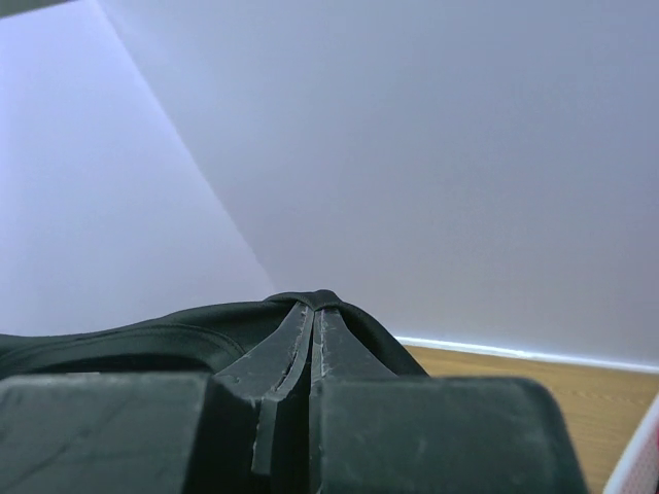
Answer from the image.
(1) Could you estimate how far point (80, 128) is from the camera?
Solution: It's 75.0 centimeters away.
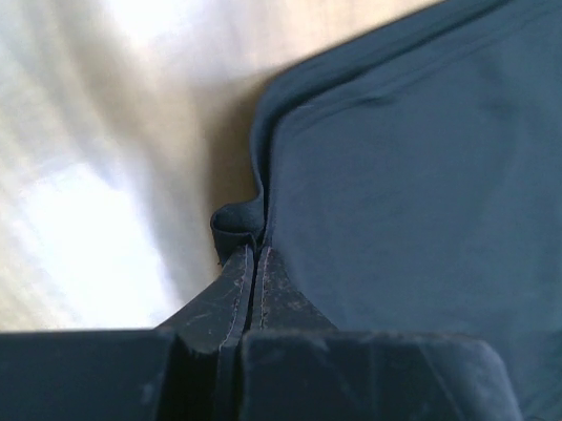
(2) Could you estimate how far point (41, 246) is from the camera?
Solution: It's 18.6 centimeters away.
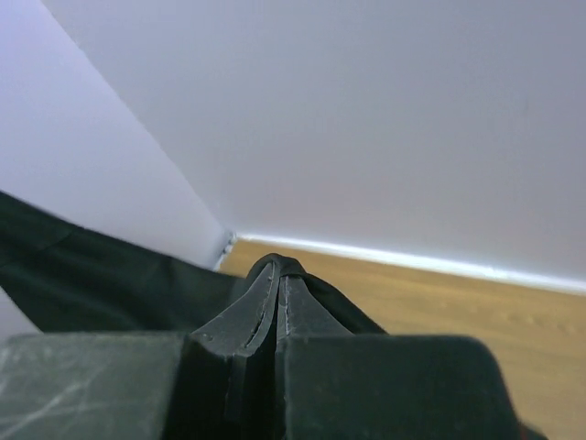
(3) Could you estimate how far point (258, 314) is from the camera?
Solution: It's 8.9 centimeters away.
